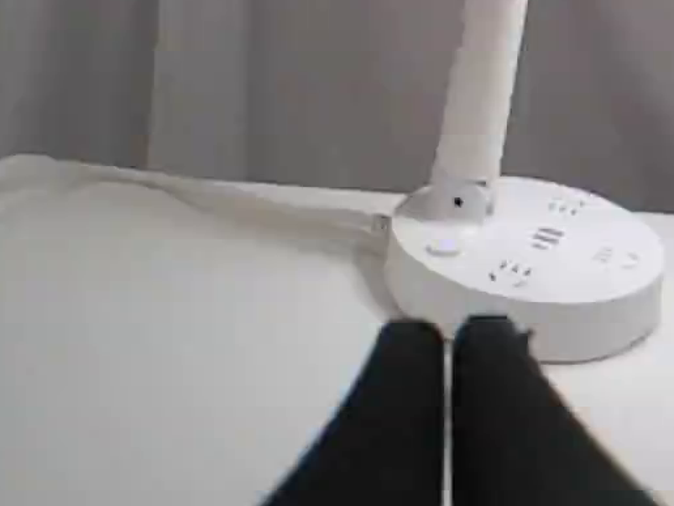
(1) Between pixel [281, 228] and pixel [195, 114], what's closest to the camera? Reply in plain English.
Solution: Of pixel [281, 228] and pixel [195, 114], the camera is closer to pixel [281, 228].
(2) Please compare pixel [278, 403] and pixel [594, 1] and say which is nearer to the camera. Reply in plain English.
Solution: Between pixel [278, 403] and pixel [594, 1], the one more in the foreground is pixel [278, 403].
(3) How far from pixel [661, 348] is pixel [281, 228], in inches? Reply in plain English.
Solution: The straight-line distance between pixel [281, 228] and pixel [661, 348] is 8.6 inches.
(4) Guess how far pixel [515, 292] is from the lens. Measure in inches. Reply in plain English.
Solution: From the lens, pixel [515, 292] is about 21.8 inches away.
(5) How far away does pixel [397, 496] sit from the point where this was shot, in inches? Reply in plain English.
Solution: The z-distance from the camera to pixel [397, 496] is 3.3 inches.
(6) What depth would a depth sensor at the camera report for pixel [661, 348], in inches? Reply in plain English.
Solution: From where the picture was taken, pixel [661, 348] is about 22.6 inches away.
